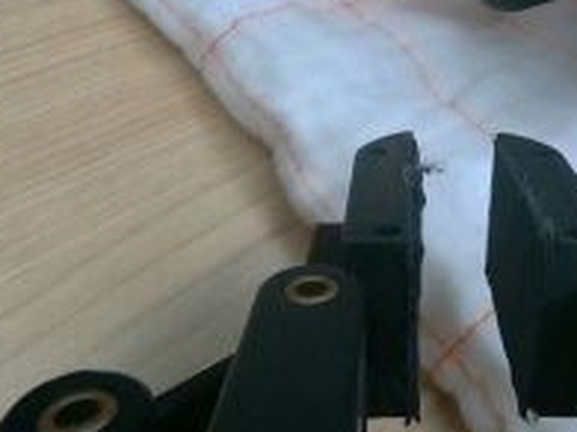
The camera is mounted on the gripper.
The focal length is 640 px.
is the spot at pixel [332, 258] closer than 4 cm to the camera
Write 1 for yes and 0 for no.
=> 0
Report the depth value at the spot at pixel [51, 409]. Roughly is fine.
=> About 6 cm.
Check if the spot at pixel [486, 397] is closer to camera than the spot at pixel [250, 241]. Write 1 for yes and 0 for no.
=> 1
